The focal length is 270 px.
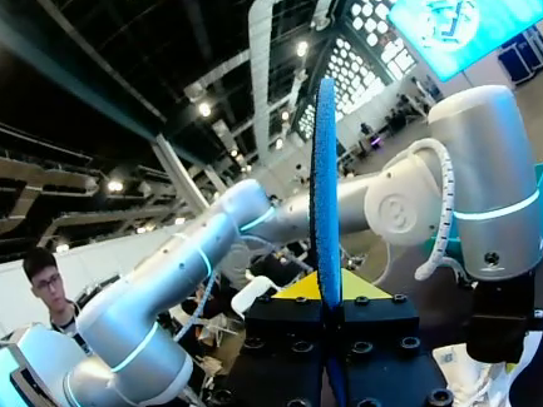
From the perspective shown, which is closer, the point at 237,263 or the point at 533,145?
the point at 533,145

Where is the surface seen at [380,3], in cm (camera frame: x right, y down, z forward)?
(255.3, -522.2, 496.8)

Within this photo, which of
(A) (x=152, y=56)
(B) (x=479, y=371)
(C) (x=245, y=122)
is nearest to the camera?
(B) (x=479, y=371)

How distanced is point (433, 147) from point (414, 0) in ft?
5.23

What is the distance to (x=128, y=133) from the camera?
228.75 inches

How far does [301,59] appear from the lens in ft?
23.34

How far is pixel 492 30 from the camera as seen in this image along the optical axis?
761 mm

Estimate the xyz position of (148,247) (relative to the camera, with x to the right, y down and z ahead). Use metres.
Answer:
(-2.612, 0.951, 5.086)

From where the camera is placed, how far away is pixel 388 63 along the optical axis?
6094mm

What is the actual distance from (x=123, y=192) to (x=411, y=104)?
8752 mm

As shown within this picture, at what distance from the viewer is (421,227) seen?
245 millimetres

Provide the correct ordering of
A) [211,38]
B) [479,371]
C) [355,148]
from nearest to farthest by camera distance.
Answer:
[479,371] → [211,38] → [355,148]

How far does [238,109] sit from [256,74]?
143.7cm

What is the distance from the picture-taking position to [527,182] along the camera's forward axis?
148 mm

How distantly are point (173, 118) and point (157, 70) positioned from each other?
1.61 m

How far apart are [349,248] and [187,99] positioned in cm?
568.1

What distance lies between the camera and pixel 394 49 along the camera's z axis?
565.4 cm

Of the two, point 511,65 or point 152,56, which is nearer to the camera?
point 511,65

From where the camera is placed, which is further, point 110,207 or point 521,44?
point 110,207

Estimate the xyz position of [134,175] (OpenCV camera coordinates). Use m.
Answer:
(-4.066, -0.670, 7.008)

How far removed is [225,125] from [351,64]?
4231 millimetres

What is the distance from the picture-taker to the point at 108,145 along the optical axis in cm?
557.7

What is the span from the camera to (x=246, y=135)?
8010mm
